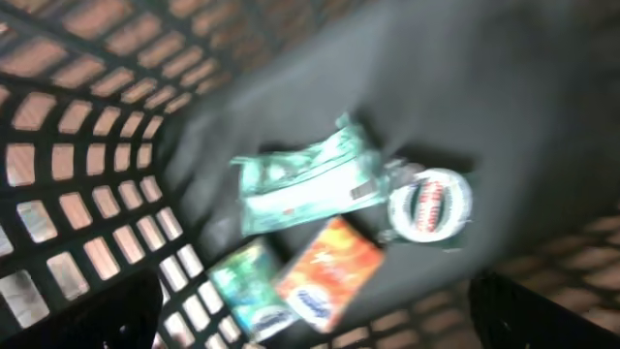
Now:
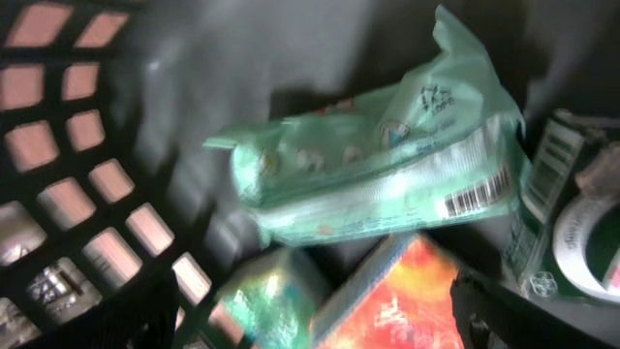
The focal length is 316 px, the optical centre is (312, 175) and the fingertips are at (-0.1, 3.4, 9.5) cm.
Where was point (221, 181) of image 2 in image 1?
[218, 198]
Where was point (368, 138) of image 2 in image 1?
[313, 162]
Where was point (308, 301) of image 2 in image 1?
[271, 268]
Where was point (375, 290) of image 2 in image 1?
[314, 244]
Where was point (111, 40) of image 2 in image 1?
[176, 110]
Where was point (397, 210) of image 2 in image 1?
[326, 194]
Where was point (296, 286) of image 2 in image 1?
[267, 256]
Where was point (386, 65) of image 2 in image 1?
[320, 135]
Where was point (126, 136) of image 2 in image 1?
[161, 164]
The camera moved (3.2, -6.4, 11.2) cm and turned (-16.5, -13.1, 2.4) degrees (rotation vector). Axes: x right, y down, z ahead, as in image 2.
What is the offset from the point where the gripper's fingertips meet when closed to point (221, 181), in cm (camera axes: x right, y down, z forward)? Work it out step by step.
In image 1: (218, 198)
Lens distortion: small
Without the rotation = (218, 198) rotated by (16.5, 13.1, -2.4) degrees = (291, 109)
Shift in y = 109 − 181 = -72 px
Pixels from centre = 109 − 175 = -66 px
Depth = (focal length × move down − pixels from centre × move ahead) ÷ shift = (316 × (-6.4) − (-66) × 11.2) ÷ (-72) = (-2022.4 − (-739.2)) ÷ (-72) = -1283.2 ÷ (-72) = 17.8 cm
Right of the camera = (x − centre x) × depth ÷ focal length = (221 − 312) × 17.8 ÷ 316 = -5.1 cm
Down from the camera = (y − centre y) × depth ÷ focal length = (181 − 175) × 17.8 ÷ 316 = 0.3 cm
Offset = (right, down, depth) − fingertips = (-5.1, 0.3, 17.8) − (-0.1, 3.4, 9.5) = (-5.0, -3.1, 8.3) cm
Between the fingers? no
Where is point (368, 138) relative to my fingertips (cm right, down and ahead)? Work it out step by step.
In image 1: (313, 162)
Lens distortion: small
Without the rotation = (313, 162) rotated by (16.5, 13.1, -2.4) degrees = (387, 63)
Shift in y = 63 − 138 = -75 px
Pixels from centre = 63 − 175 = -112 px
Depth = (focal length × move down − pixels from centre × move ahead) ÷ shift = (316 × (-6.4) − (-112) × 11.2) ÷ (-75) = (-2022.4 − (-1254.4)) ÷ (-75) = -768 ÷ (-75) = 10.2 cm
Right of the camera = (x − centre x) × depth ÷ focal length = (368 − 312) × 10.2 ÷ 316 = 1.8 cm
Down from the camera = (y − centre y) × depth ÷ focal length = (138 − 175) × 10.2 ÷ 316 = -1.2 cm
Offset = (right, down, depth) − fingertips = (1.8, -1.2, 10.2) − (-0.1, 3.4, 9.5) = (1.9, -4.6, 0.7) cm
Between the fingers? no
